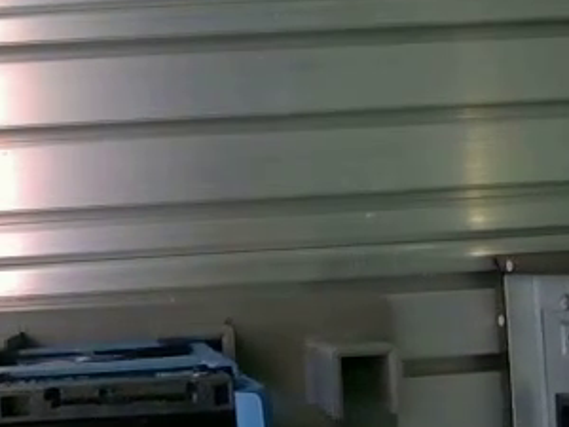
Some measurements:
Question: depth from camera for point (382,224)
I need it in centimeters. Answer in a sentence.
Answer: From the viewpoint of this photo, point (382,224) is 37cm away.

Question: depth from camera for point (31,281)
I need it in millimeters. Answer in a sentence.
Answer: Relative to the camera, point (31,281) sits at a depth of 335mm.

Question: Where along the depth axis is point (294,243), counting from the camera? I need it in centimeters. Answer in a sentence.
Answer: The camera is separated from point (294,243) by 36cm.

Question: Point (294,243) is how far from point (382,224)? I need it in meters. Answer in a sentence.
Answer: The distance of point (382,224) from point (294,243) is about 0.04m.

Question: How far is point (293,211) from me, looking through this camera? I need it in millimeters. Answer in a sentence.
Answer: In camera coordinates, point (293,211) has a depth of 361mm.

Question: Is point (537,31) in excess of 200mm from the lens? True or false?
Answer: True

